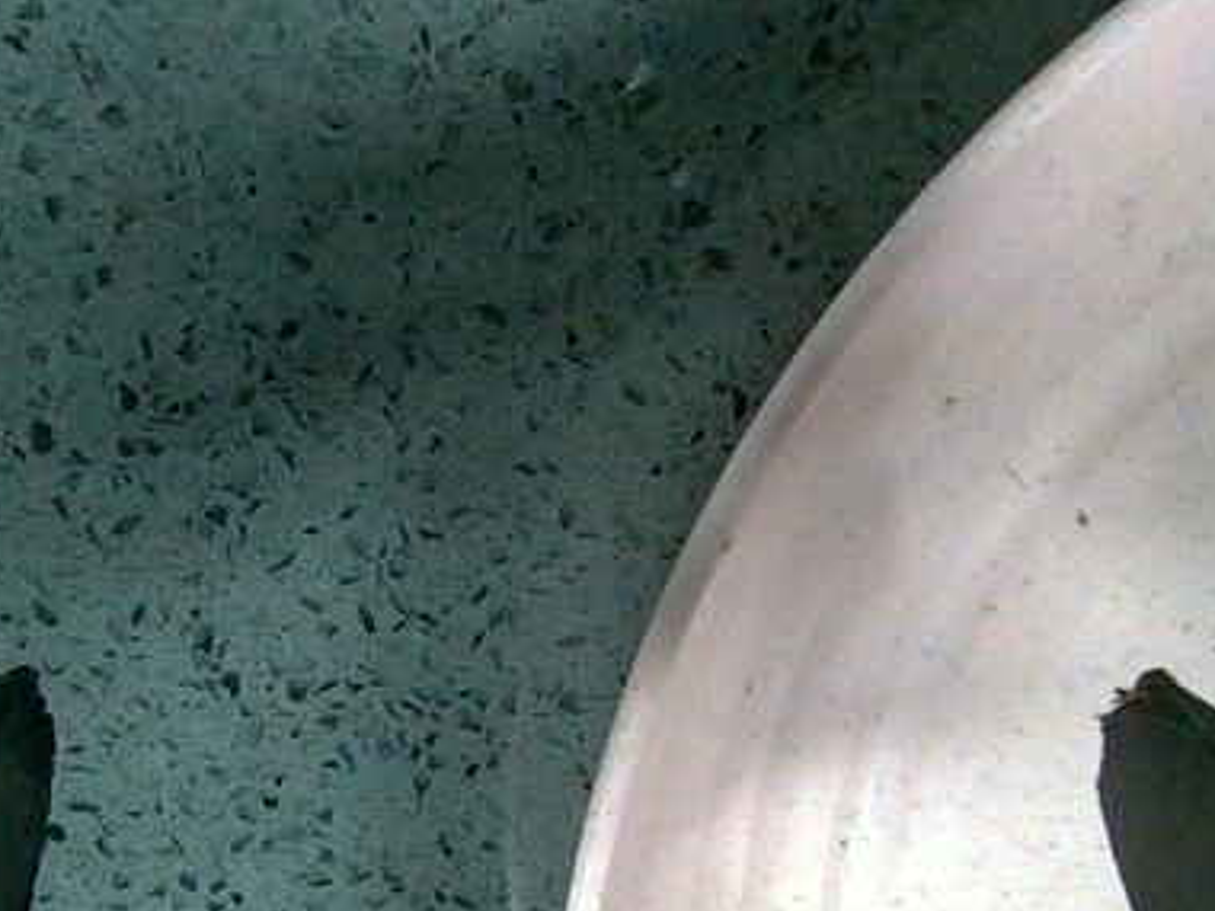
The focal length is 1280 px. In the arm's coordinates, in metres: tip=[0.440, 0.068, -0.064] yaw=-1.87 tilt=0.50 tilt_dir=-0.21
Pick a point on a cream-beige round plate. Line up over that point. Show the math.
Cream-beige round plate: at (1139, 407)
Spot straight below the gripper: (556, 654)
Offset right in the image ≈ 0.056 m
Offset up in the image ≈ 0.026 m
Image right, in the arm's axes = (cos(yaw), sin(yaw)) = (cos(-1.87), sin(-1.87)) = (-0.295, -0.956)
Image up, in the arm's axes = (-sin(yaw), cos(yaw)) = (0.956, -0.295)
Move = offset right × image right + offset up × image up = 0.056 × (-0.295, -0.956) + 0.026 × (0.956, -0.295) = (0.008, -0.061) m
Goal = tip + move = (0.440, 0.068) + (0.008, -0.061) = (0.448, 0.007) m
Length of the move = √(0.008² + (-0.061)²) = 0.062 m
Lined up already (within 0.02 m)? 0.062 ≥ 0.02, so no
